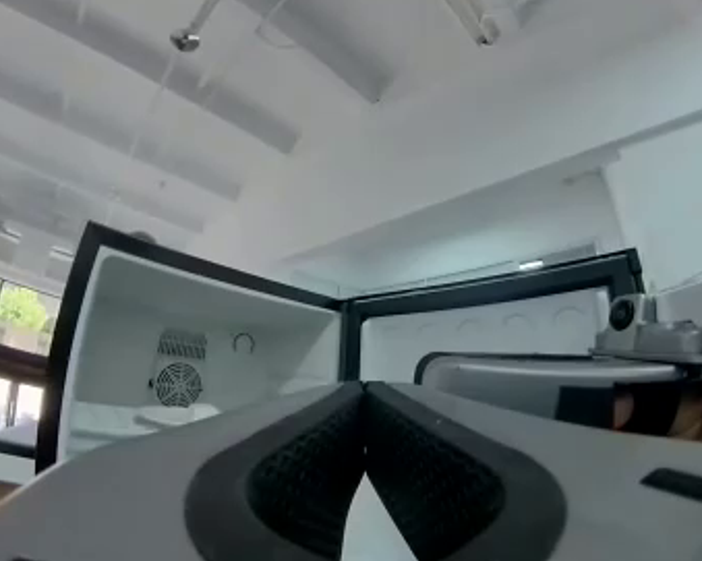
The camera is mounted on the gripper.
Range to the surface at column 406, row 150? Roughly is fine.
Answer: 2.9 m
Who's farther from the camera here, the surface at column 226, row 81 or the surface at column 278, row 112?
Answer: The surface at column 278, row 112
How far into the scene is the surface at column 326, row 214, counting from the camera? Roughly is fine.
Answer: 3.6 m
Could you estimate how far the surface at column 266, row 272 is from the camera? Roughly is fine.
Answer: 4.6 m
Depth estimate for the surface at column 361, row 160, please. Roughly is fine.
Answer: 3.3 m
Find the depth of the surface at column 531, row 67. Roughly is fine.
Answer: 2.0 m
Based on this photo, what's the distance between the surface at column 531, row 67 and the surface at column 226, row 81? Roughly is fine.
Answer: 3.3 m
